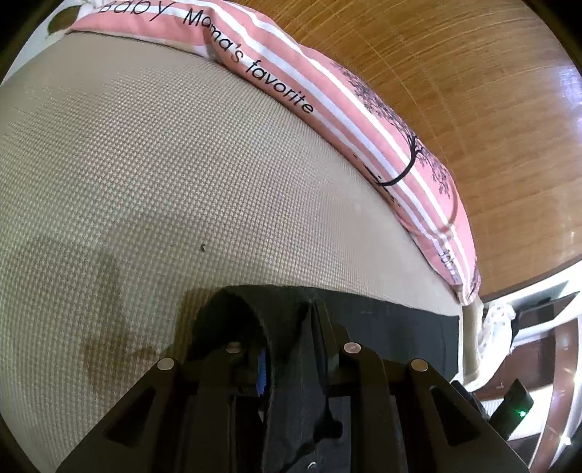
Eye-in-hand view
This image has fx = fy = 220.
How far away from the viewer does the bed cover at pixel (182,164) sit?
roughly 11.5 centimeters
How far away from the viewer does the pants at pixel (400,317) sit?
roughly 24.6 centimeters
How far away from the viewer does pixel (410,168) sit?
roughly 22.4 centimeters
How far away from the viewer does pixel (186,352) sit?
roughly 9.3 centimeters
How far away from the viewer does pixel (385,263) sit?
roughly 24.2 centimeters
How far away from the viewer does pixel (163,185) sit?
roughly 10.5 centimeters
